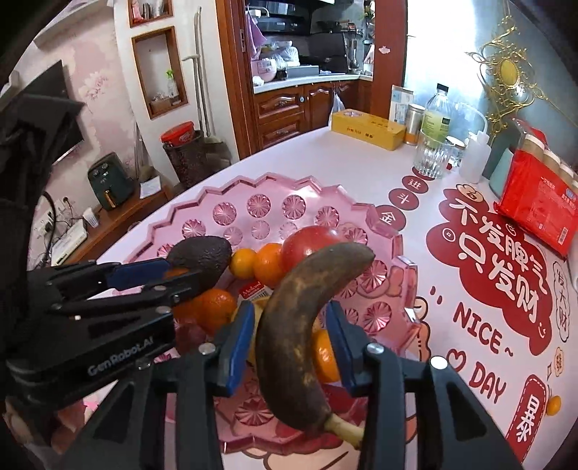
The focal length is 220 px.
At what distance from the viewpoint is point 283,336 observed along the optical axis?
11.6 centimetres

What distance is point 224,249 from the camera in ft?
0.713

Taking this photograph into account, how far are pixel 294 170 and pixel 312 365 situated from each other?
35.3cm

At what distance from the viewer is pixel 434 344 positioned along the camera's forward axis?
0.185m

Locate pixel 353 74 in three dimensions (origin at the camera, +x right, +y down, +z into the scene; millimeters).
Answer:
(589, -1633, 1524)

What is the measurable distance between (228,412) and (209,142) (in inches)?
56.46

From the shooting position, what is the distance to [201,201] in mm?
249

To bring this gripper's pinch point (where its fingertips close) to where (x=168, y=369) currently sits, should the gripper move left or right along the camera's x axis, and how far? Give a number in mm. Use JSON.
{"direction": "left", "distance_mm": 48}

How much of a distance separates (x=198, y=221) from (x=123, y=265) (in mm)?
127

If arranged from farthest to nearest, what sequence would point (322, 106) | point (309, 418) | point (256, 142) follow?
point (322, 106), point (256, 142), point (309, 418)

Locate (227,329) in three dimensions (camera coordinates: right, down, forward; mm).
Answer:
(-29, 37, 94)

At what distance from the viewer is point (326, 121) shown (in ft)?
5.267

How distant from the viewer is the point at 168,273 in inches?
6.69

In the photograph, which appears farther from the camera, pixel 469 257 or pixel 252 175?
pixel 252 175

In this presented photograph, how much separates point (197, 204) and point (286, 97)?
1.343m

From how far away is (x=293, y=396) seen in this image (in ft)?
0.325

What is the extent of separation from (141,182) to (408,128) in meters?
1.442

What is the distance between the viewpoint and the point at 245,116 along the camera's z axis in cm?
102.2

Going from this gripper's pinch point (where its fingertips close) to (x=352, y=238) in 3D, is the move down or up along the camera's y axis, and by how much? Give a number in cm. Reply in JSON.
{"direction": "up", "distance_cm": 4.7}

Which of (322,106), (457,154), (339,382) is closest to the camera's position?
(339,382)

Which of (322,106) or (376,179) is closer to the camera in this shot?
(376,179)

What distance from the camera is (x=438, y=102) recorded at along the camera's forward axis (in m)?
0.351

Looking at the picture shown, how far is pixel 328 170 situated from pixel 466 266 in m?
0.293

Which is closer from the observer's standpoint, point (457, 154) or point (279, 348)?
point (279, 348)

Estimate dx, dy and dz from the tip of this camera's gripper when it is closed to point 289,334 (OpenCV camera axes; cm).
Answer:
(-0.1, 1.1, -1.2)

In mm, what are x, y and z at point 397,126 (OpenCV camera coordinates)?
(271, -310, 450)

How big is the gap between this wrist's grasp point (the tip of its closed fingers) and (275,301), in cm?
1.1
